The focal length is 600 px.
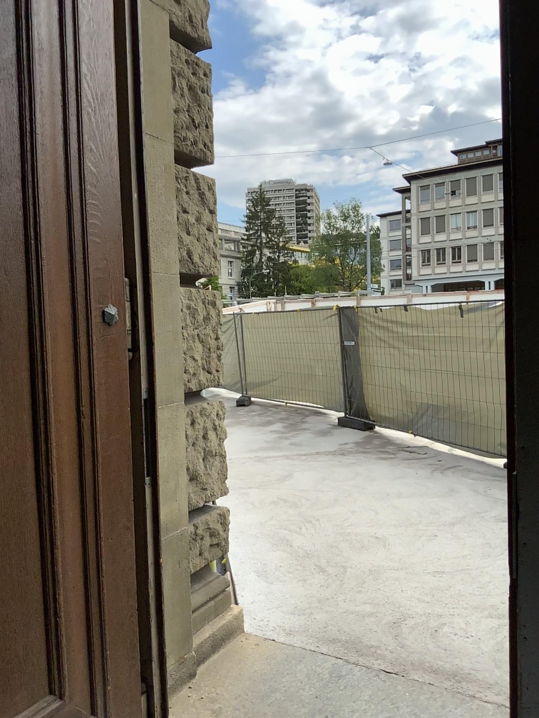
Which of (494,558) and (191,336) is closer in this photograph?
(191,336)

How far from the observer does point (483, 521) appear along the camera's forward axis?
4469mm

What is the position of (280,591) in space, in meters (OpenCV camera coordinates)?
(0.06, 1.30, 3.31)

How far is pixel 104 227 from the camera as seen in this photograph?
68.8 inches

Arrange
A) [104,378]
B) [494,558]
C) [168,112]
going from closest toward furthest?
[104,378] < [168,112] < [494,558]

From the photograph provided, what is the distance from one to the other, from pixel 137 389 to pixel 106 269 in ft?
1.34

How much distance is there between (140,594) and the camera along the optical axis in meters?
1.91

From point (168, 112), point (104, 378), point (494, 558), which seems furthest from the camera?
point (494, 558)

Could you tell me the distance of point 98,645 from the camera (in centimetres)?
173

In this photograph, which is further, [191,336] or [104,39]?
[191,336]

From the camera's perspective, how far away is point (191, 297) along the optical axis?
2.50 m

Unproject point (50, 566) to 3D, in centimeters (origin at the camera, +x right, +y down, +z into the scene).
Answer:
(-58, 55, 157)

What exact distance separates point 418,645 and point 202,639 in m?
0.96

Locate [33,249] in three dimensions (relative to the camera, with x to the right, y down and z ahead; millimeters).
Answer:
(-602, -273, 1519)

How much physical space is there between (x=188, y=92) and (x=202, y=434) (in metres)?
1.48

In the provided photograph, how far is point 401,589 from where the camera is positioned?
3312 millimetres

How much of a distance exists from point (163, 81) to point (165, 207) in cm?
49

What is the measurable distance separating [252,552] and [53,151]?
303cm

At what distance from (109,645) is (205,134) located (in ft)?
6.61

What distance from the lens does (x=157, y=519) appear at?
2.03 meters

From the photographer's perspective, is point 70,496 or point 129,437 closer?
point 70,496

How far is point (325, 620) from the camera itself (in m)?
2.94

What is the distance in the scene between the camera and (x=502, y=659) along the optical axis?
2.57 m
